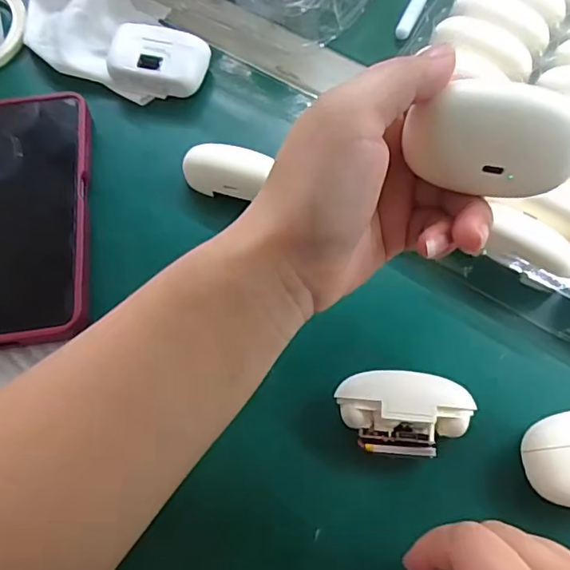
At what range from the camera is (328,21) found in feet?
1.228

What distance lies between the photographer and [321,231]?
186 mm

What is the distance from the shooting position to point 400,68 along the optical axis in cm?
18.6

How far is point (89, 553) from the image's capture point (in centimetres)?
22.5

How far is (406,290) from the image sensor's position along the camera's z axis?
0.966ft

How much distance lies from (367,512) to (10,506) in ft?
0.523

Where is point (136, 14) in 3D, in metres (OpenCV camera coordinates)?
(-0.108, -0.197, 0.389)

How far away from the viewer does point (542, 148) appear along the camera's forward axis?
20.6cm

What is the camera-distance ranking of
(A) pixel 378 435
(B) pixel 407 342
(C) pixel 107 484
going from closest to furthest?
1. (C) pixel 107 484
2. (A) pixel 378 435
3. (B) pixel 407 342

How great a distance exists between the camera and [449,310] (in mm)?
295

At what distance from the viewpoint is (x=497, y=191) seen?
0.213 meters

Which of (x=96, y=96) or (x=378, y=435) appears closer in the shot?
(x=378, y=435)

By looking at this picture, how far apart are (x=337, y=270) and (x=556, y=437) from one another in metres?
0.141

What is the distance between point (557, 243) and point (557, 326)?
0.045 metres

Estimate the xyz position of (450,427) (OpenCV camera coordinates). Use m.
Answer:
(0.080, 0.069, 0.258)

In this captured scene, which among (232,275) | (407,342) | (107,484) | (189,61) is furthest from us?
(189,61)

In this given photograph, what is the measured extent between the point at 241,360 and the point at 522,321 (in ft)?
0.558

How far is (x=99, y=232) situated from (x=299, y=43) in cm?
19.2

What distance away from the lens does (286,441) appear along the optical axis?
0.266 m

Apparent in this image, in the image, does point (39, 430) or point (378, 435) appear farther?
point (378, 435)

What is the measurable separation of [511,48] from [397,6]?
9.4cm

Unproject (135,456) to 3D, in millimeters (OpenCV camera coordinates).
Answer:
(-61, 69, 216)
